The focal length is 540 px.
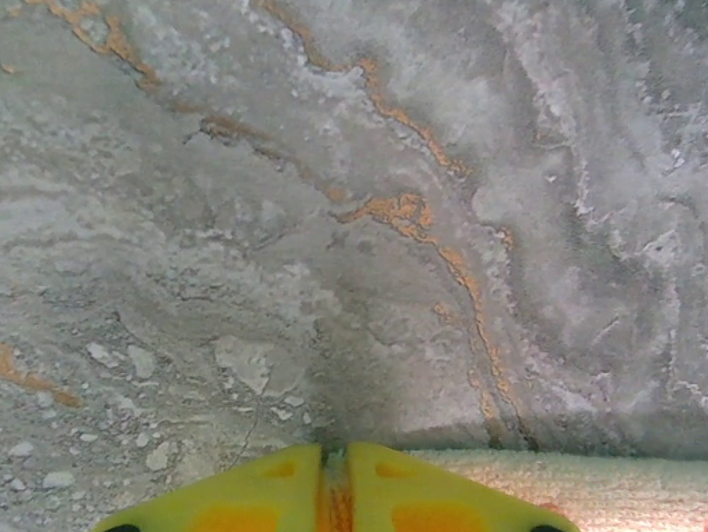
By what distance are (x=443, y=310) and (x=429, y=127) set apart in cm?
3.0

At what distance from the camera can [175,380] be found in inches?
3.27

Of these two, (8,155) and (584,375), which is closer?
(8,155)

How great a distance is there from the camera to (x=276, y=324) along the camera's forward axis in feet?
0.278

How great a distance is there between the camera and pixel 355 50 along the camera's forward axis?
7.7 centimetres

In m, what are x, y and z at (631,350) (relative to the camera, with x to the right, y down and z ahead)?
(0.051, 0.016, 0.102)

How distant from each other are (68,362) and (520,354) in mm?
74

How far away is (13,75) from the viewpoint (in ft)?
0.221

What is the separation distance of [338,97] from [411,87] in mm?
11

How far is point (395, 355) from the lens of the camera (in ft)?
0.299

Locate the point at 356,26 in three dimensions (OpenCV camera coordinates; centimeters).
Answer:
(0.0, -3.4, 7.6)

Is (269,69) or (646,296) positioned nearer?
(269,69)

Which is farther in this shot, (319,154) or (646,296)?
(646,296)

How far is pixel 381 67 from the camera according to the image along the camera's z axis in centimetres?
7.8

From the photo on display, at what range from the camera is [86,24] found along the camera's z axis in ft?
0.222

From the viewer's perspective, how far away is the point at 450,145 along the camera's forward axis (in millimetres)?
84

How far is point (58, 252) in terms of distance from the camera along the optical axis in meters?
0.074

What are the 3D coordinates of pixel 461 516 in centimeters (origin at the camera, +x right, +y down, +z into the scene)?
(1.4, 3.2, 7.0)

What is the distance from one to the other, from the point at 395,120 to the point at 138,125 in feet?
0.120
